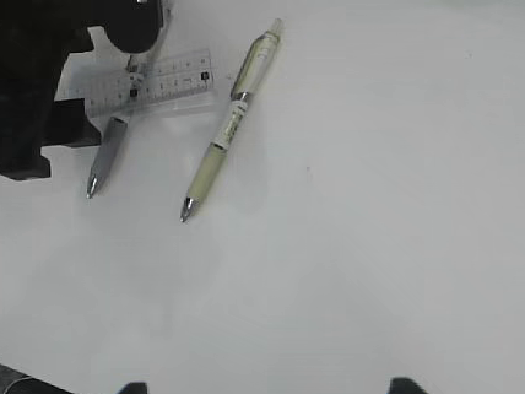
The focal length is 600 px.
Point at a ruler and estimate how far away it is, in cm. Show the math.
Position in the image: (171, 79)
Edge pixels: (133, 71), (142, 108)
Size in pixels = √((142 - 133)² + (108 - 71)²) = 38 px
Actual size ≈ 2.4 cm
Distance from the camera = focal length · actual size / size in pixels = 600 · 2.4 / 38 = 37.9 cm
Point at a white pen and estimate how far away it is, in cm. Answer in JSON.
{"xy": [263, 48], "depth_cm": 39.6}
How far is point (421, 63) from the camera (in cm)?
39.4
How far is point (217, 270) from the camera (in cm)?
39.4
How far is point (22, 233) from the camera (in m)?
0.409
